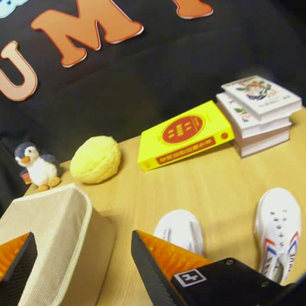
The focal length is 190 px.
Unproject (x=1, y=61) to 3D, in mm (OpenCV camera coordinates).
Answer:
(-642, -523, 565)

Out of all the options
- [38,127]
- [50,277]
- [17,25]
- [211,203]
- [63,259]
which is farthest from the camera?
[38,127]

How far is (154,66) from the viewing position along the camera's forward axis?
0.64m

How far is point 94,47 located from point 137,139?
0.43 m

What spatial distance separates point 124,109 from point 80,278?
68.4 cm

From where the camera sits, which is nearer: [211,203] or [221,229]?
[221,229]

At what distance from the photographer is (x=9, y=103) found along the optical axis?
0.72 meters

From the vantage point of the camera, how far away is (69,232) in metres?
0.23

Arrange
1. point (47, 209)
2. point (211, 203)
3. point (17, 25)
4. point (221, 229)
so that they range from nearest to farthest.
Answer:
1. point (47, 209)
2. point (221, 229)
3. point (211, 203)
4. point (17, 25)

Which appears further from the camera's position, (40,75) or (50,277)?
(40,75)

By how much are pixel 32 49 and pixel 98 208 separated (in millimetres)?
757

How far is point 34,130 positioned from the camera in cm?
82.8

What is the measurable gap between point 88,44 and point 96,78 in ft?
0.55

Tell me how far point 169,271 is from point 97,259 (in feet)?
0.80

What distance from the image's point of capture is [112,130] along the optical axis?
80.9 cm

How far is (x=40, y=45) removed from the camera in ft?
1.79

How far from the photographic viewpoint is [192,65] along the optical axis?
63.3 centimetres

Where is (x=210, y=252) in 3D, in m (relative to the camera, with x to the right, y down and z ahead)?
(0.118, 0.186, 0.273)

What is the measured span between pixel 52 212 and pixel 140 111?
0.59m

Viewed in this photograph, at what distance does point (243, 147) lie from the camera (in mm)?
434

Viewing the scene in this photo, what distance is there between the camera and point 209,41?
1.870 feet

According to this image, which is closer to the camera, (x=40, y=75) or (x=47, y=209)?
(x=47, y=209)

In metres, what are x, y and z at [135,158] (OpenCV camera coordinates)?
(-0.057, 0.021, 0.610)
